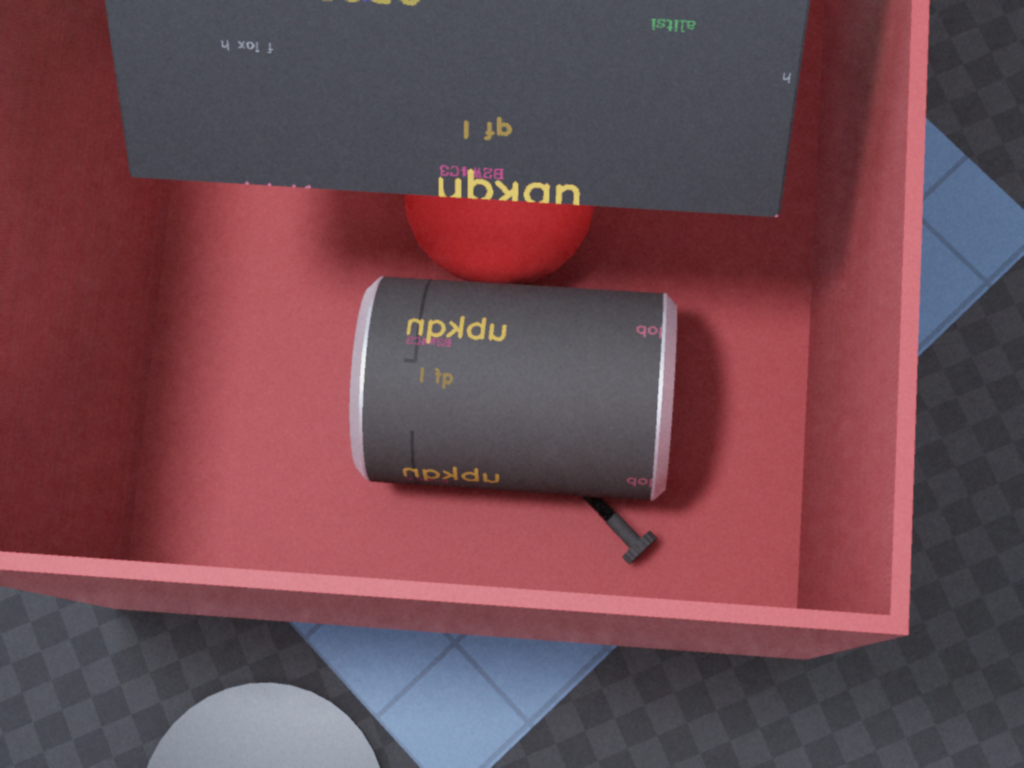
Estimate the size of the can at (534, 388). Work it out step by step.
Actual size ≈ 10.9 cm
Edge pixels: (351, 376), (672, 398)
Apparent size = √((672 − 351)² + (398 − 376)²) = 322 px
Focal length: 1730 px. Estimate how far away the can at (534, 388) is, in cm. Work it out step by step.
Depth = focal length × actual size / apparent size = 1730 × 10.9 / 322 = 58.6 cm
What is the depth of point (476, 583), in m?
0.646
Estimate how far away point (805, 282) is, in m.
0.661
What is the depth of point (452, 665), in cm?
64.4
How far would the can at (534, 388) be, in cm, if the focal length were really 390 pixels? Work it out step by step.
Depth = focal length × actual size / apparent size = 390 × 10.9 / 322 = 13.2 cm
